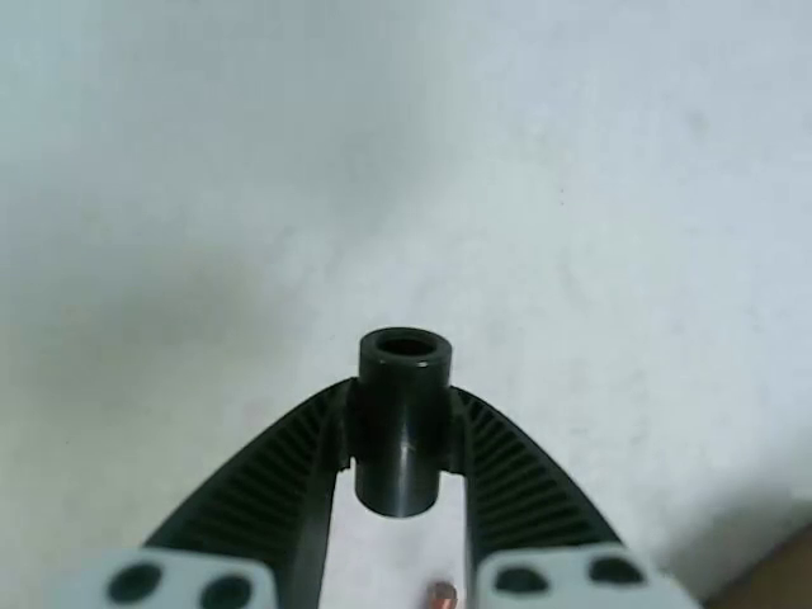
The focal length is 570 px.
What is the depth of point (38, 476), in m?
0.192
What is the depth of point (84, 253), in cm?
17.4
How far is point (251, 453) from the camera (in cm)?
10.4
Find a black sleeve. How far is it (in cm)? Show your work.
Location: (404, 420)
Edges: (392, 516), (407, 328)
Size in pixels = √((407 − 392)² + (516 − 328)²) = 189 px
True size ≈ 4.2 cm
Depth = focal length × true size ÷ size in pixels = 570 × 4.2 ÷ 189 = 12.7 cm
